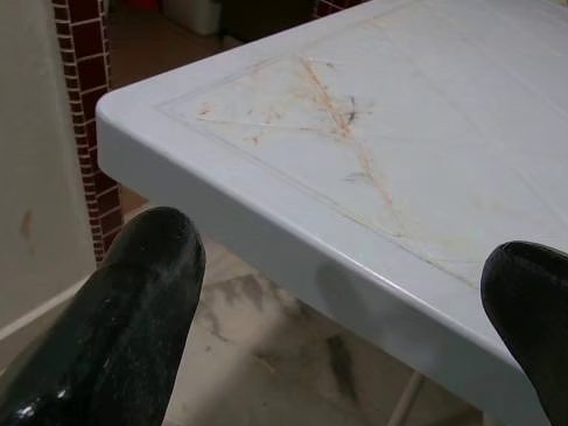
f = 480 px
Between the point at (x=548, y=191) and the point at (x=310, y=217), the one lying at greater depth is the point at (x=548, y=191).
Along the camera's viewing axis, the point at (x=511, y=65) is four hundred seventy-nine millimetres out.
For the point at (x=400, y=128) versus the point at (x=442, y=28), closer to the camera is the point at (x=400, y=128).
